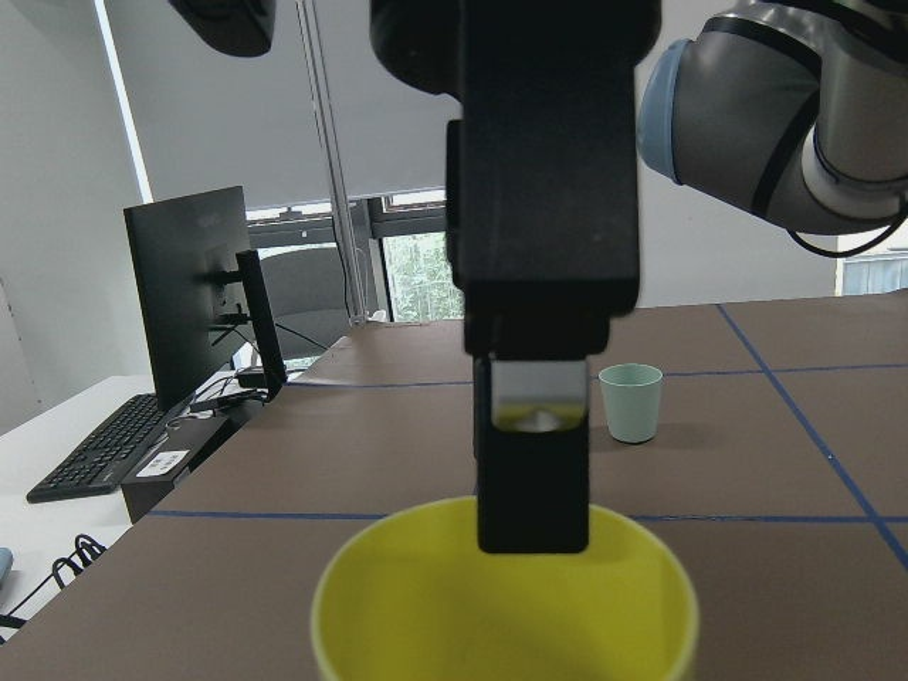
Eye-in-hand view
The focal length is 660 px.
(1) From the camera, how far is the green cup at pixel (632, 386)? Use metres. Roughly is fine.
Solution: 0.81 metres
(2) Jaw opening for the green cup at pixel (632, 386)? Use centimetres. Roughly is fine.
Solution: 7 centimetres
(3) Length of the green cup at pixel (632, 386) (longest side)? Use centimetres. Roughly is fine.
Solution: 11 centimetres
